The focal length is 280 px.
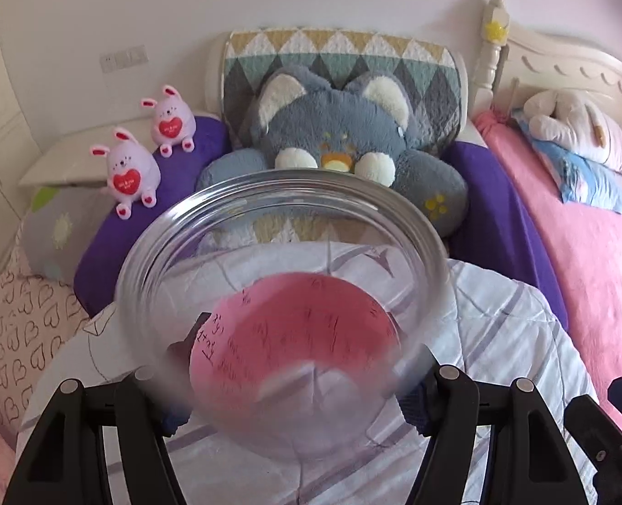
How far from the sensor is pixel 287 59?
605 millimetres

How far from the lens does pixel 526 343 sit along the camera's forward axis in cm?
17.4

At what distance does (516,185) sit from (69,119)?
1.840m

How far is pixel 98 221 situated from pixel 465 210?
3.055ft

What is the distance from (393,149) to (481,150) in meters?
0.262

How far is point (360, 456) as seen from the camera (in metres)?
0.138

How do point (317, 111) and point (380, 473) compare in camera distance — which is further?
point (317, 111)

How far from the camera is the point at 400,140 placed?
1.980 ft

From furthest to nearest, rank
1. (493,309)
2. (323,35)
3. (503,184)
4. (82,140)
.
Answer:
(82,140), (323,35), (503,184), (493,309)

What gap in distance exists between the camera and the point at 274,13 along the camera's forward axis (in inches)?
24.74

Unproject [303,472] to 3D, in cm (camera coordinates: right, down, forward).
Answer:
(-0.2, 13.3, 13.1)

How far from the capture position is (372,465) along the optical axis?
0.133 metres

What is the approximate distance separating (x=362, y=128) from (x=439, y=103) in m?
0.271

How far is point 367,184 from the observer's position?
14.5 centimetres

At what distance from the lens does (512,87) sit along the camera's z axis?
649 mm

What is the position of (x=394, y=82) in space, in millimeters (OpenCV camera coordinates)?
(207, -407, 567)

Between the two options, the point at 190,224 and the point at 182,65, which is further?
the point at 182,65

